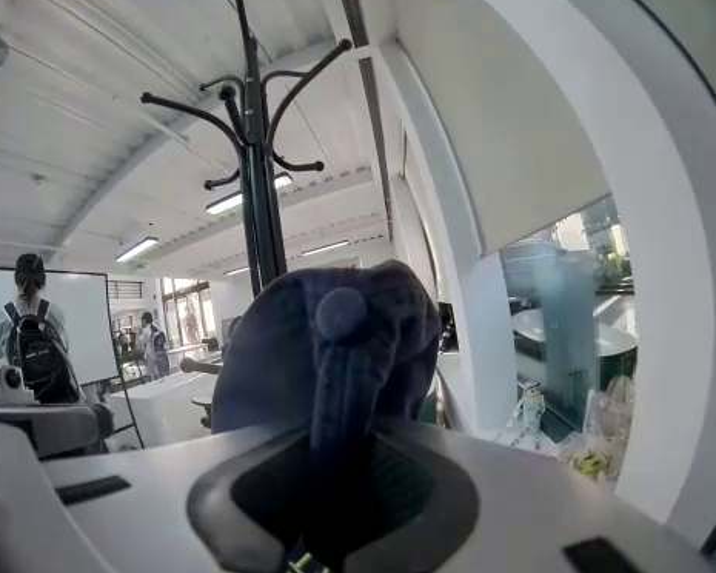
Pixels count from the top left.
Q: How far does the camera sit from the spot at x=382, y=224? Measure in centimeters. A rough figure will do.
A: 453cm.
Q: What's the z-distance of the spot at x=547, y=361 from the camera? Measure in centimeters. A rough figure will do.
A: The depth is 103cm.
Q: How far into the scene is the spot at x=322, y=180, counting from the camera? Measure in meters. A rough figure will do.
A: Roughly 3.29m.
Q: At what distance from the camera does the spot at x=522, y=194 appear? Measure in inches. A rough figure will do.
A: Looks like 23in.
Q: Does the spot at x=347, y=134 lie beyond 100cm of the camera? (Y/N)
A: Y.
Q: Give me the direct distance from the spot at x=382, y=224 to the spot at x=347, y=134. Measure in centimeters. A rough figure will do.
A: I get 227cm.
